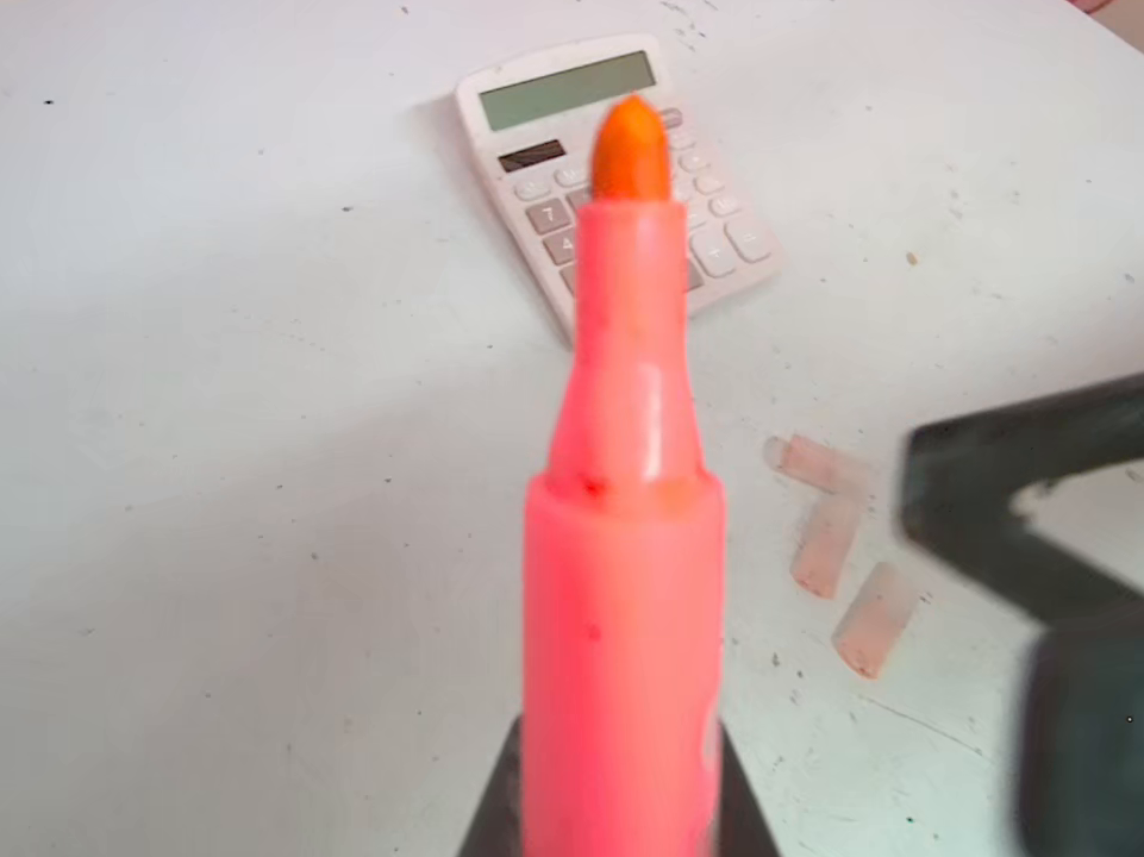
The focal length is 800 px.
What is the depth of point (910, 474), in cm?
11.1
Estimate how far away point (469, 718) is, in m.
0.26
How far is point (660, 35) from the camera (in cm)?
50.4
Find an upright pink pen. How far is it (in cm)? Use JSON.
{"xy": [620, 599], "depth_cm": 5.4}
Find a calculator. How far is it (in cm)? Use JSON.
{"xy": [545, 99], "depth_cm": 39.7}
